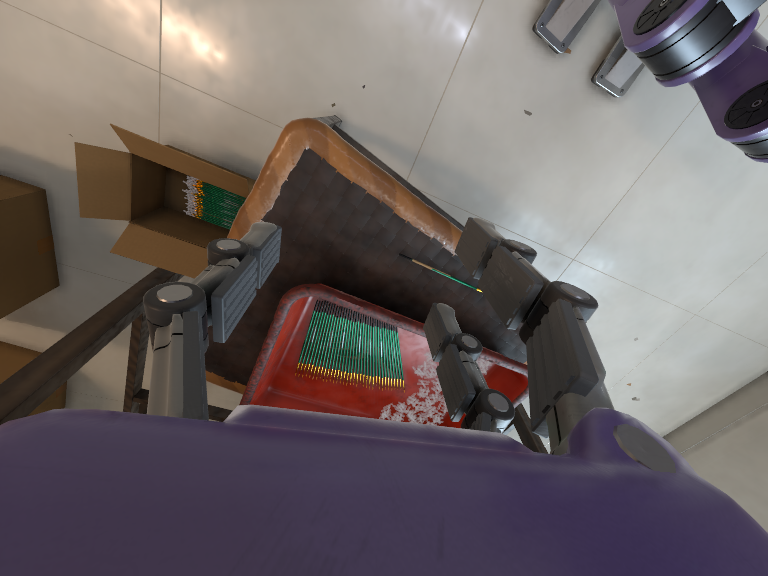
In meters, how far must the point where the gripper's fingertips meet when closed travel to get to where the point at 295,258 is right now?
0.34

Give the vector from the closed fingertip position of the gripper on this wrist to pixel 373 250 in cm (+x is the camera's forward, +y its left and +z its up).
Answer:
(30.5, 0.7, 5.2)

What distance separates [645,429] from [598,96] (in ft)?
3.43

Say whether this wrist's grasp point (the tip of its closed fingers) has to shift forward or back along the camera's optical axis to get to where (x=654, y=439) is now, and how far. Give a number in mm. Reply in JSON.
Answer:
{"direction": "back", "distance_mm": 103}

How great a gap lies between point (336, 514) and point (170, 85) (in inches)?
39.72

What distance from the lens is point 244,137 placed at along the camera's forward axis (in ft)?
2.56

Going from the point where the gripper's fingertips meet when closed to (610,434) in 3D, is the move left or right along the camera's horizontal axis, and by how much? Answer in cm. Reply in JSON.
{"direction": "right", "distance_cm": 4.3}

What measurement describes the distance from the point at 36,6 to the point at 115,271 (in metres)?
0.66

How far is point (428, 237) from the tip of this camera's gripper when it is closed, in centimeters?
31.8

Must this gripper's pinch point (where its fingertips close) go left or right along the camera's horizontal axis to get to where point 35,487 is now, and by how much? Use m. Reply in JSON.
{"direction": "left", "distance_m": 0.016}

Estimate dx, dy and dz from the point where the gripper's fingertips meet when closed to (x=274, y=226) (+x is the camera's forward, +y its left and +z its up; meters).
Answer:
(-0.005, 0.044, 0.023)

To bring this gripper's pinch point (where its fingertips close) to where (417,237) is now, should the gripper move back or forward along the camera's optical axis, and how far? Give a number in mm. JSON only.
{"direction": "forward", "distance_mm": 298}

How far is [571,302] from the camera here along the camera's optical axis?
0.282ft

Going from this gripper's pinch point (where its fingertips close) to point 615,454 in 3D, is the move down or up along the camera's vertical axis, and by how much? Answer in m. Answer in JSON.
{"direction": "down", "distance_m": 0.030}

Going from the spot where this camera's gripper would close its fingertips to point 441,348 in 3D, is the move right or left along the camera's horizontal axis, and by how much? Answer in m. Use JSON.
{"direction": "right", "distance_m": 0.040}

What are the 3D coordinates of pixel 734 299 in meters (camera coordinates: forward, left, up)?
(1.158, -1.394, -0.046)

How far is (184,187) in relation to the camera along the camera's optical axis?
834 mm

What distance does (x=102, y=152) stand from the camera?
0.63 metres

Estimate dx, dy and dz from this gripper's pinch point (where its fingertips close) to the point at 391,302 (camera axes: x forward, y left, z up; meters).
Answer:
(0.358, -0.022, -0.032)

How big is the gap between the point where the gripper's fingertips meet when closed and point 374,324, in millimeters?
377
